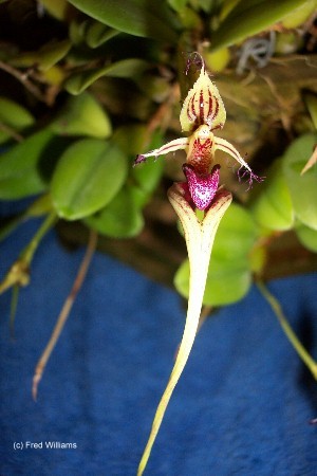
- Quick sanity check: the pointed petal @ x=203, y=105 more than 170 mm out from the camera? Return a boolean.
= True
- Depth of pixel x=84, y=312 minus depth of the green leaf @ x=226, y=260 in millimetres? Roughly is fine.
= 61
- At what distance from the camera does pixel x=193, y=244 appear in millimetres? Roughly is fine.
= 204
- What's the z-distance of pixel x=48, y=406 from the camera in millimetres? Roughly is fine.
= 296
